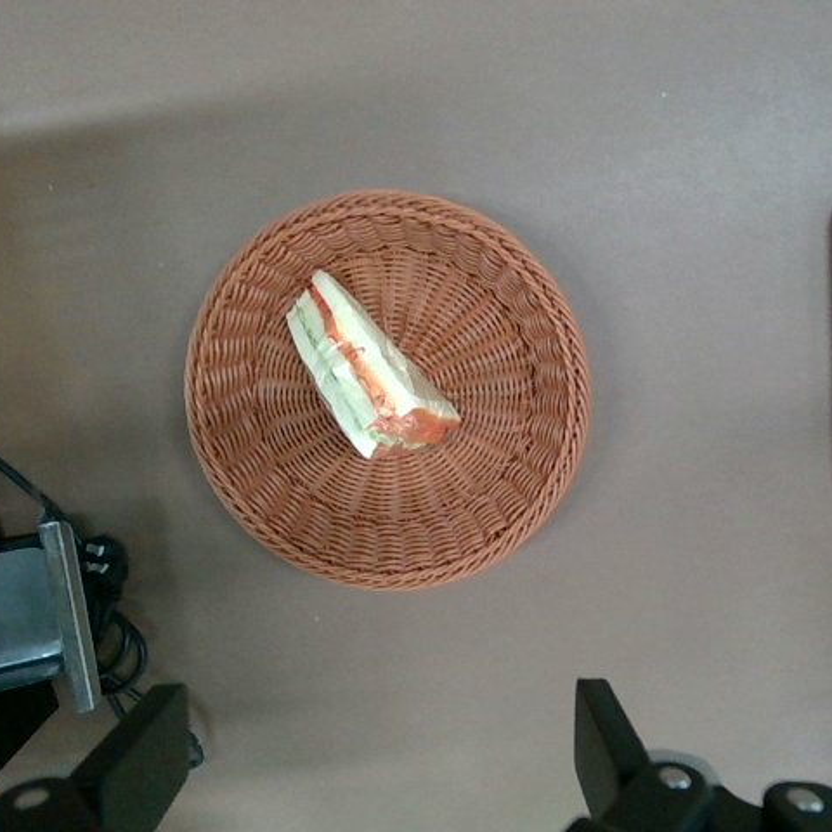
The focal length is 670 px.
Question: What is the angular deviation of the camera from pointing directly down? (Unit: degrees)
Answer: 13

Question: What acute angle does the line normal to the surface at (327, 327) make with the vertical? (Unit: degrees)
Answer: 49

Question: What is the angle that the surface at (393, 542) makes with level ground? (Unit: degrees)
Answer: 52

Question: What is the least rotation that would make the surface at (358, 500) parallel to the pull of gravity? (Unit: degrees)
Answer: 84

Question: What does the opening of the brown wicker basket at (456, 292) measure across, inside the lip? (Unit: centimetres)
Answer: 27.5

